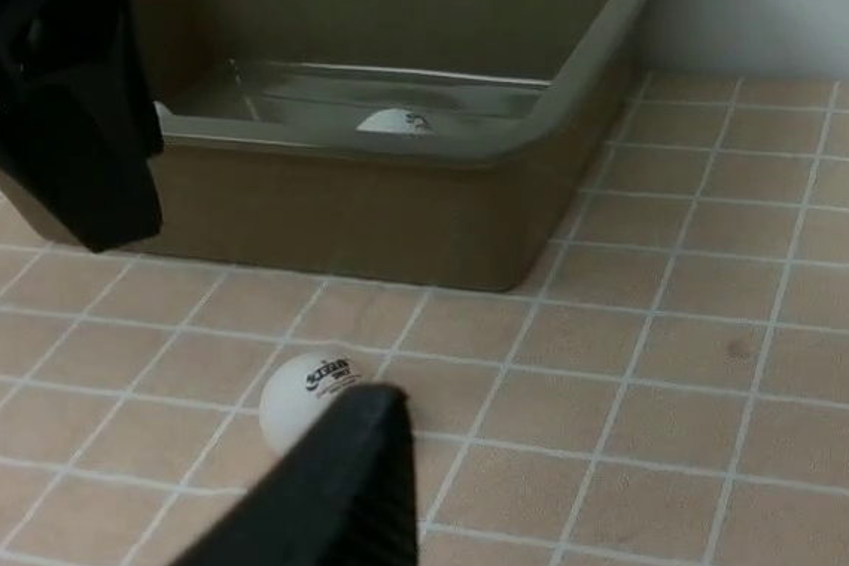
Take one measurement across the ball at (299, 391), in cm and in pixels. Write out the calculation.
True size ≈ 3.7 cm
Edge pixels: (261, 429), (340, 354)
Size in pixels = √((340 − 261)² + (429 − 354)²) = 109 px
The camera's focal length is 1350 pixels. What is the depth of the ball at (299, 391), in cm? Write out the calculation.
Distance = focal length × true size / size in pixels = 1350 × 3.7 / 109 = 45.8 cm
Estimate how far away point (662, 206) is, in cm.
60.3
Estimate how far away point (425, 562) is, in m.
0.445
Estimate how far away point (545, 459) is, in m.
0.478
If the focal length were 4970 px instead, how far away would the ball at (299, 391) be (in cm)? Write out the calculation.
Distance = focal length × true size / size in pixels = 4970 × 3.7 / 109 = 168.7 cm
